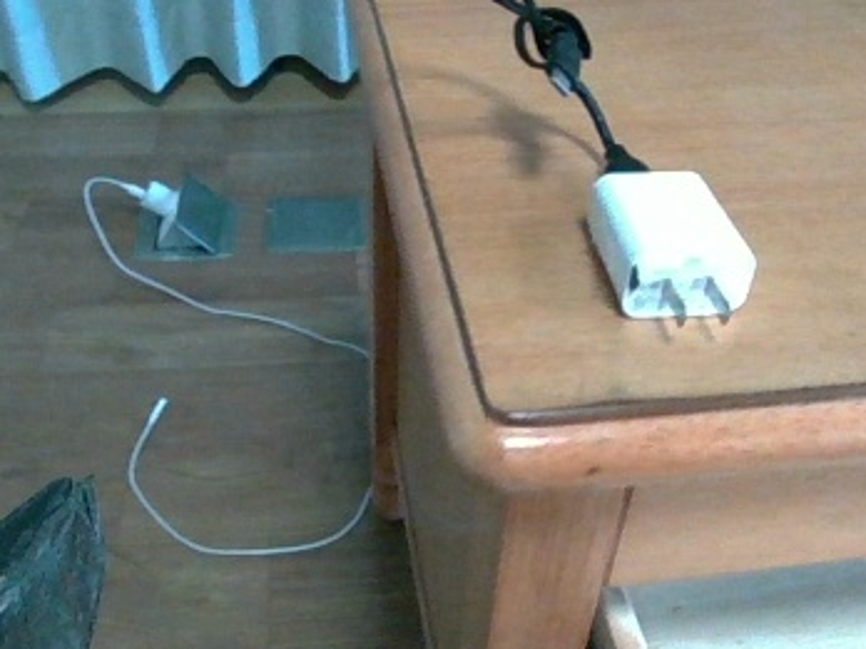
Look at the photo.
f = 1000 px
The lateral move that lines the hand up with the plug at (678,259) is 7.4 cm to the right.
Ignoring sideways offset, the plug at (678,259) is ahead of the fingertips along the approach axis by 18.4 cm.
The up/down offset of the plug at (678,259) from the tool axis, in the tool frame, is 6.0 cm down.
